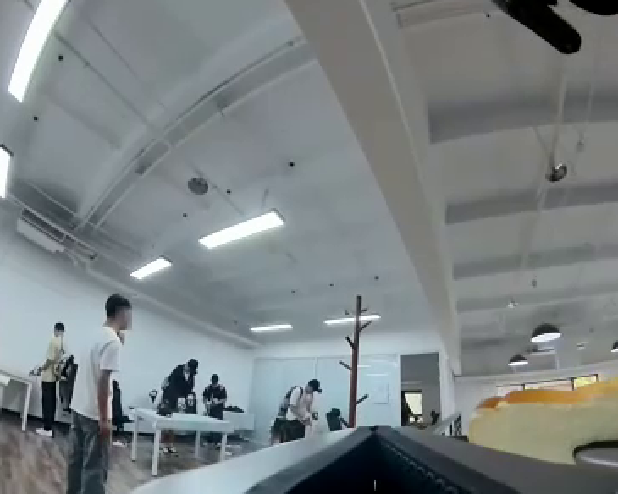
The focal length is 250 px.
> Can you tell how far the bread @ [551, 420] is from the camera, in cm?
9.4 cm
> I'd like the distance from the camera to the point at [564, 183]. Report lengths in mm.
2359 mm
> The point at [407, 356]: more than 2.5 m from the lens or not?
Yes
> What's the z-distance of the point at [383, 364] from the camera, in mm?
5139 mm
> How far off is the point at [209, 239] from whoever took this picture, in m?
3.123 m
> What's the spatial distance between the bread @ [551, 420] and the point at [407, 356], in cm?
582.8 cm
